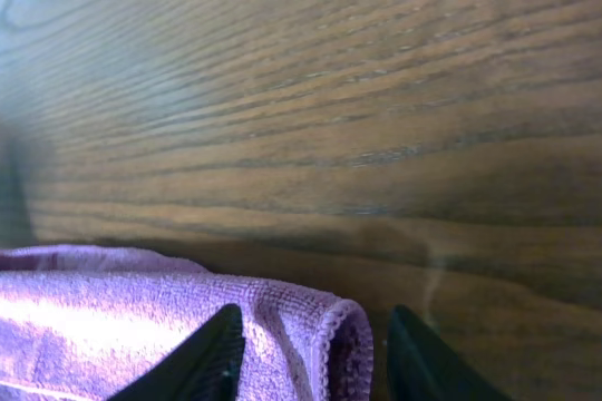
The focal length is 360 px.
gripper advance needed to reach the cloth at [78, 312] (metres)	0.042
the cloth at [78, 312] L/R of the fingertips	left
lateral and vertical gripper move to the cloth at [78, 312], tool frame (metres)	0.096 to the left, then 0.033 down
